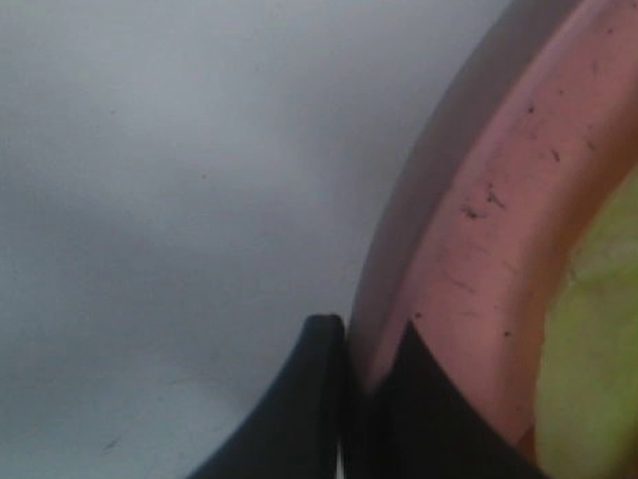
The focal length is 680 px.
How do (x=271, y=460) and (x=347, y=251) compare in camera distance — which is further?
(x=347, y=251)

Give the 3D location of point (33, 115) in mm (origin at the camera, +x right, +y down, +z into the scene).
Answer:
(-79, -35, 194)

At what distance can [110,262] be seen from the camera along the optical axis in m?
0.219

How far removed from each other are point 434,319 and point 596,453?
4.1 centimetres

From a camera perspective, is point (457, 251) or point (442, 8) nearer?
point (457, 251)

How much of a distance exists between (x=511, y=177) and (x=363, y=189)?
0.404ft

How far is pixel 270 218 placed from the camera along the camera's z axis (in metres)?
0.230

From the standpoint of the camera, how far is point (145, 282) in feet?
0.740

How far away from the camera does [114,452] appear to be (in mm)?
250

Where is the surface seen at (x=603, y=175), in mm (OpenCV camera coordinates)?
(50, -11, 118)

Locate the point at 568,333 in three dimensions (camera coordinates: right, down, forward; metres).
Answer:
(0.045, 0.017, 0.125)

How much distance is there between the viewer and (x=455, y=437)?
0.080 meters

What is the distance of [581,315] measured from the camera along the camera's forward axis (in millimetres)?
123

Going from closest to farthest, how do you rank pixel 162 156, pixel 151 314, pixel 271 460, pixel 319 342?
pixel 271 460
pixel 319 342
pixel 162 156
pixel 151 314

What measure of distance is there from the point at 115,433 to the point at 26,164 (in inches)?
3.96

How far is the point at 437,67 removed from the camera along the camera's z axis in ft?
0.743

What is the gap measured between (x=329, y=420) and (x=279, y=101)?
143 mm

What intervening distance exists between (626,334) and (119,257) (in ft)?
0.499

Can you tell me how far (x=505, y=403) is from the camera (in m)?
0.138

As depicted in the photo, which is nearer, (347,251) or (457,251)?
(457,251)

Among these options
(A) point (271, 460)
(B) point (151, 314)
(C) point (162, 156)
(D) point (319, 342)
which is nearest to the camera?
(A) point (271, 460)

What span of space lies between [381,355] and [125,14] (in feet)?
0.443

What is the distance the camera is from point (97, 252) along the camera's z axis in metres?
0.216
